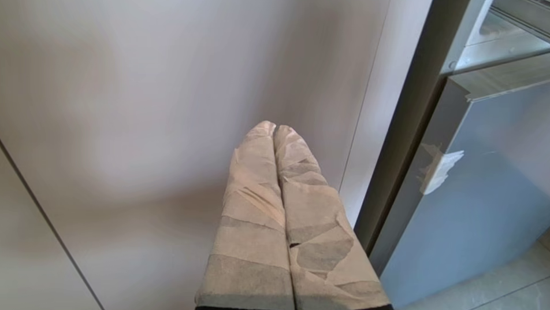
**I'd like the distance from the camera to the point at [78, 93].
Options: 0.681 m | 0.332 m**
0.332 m

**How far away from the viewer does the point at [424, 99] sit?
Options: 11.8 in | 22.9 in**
22.9 in

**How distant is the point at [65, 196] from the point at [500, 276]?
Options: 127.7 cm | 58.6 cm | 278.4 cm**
127.7 cm

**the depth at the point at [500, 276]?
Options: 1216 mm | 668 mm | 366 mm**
1216 mm

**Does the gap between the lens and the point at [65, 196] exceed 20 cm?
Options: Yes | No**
Yes

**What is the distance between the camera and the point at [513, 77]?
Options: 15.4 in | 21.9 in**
21.9 in

